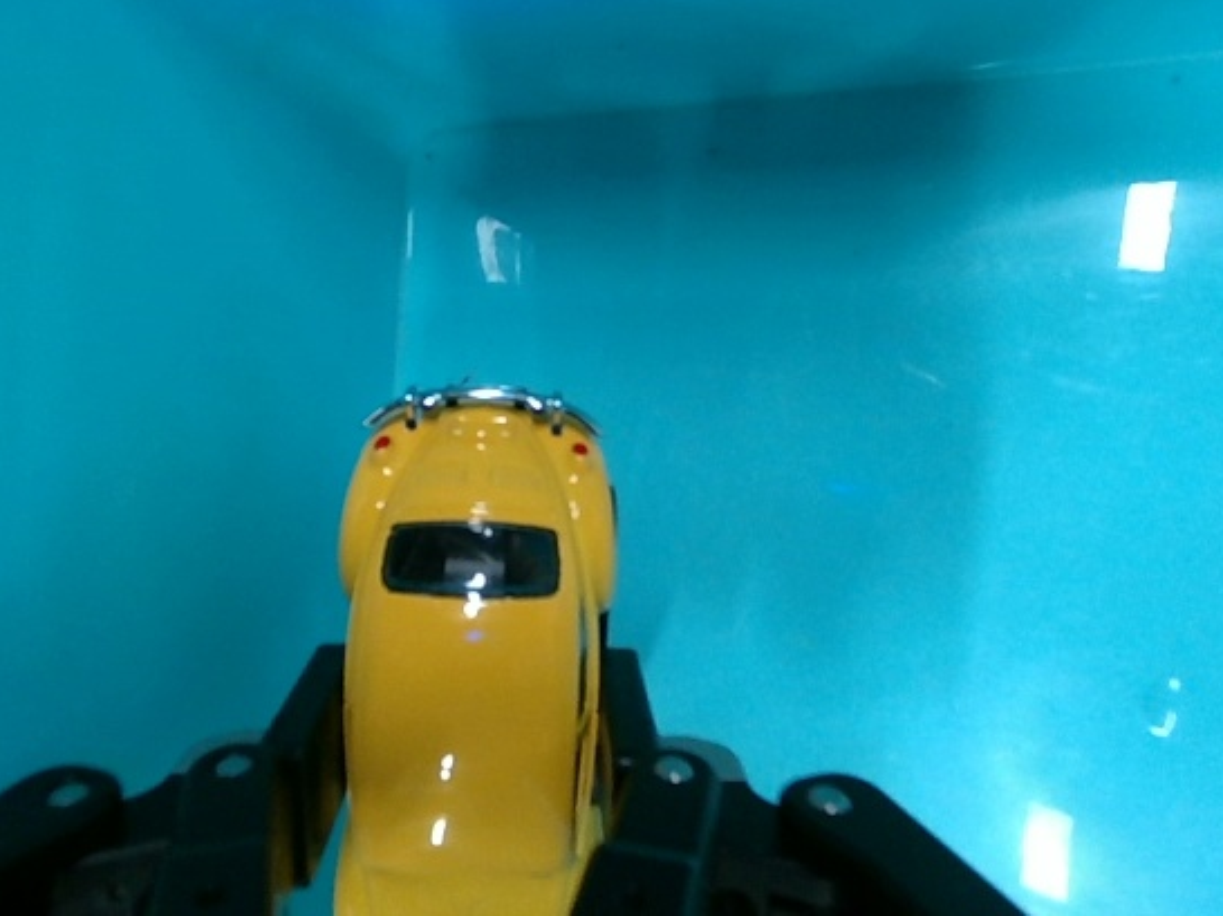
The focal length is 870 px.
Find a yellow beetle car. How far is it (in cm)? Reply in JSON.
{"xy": [478, 518], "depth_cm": 13.5}
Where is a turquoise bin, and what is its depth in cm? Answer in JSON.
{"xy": [921, 484], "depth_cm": 16.1}
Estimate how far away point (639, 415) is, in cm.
18.0
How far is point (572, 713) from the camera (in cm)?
12.9
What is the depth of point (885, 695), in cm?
16.1
